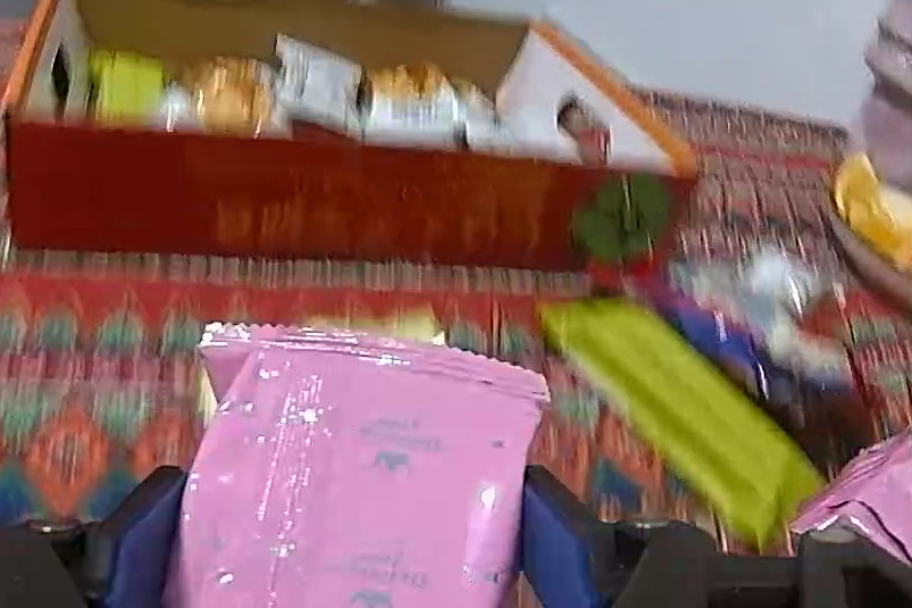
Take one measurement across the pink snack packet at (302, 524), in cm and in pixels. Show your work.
Real size ≈ 5.3 cm
Endpoints: (181, 515), (517, 540)
Size in the image = sqrt((517 - 181)^2 + (540 - 515)^2) = 337 px
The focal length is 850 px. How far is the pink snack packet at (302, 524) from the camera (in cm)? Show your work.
Depth = focal length * real size / size in the image = 850 * 5.3 / 337 = 13.4 cm
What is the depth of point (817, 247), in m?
0.518
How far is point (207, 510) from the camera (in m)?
0.130
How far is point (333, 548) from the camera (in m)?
0.126
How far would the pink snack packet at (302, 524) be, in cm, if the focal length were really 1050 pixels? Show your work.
Depth = focal length * real size / size in the image = 1050 * 5.3 / 337 = 16.5 cm
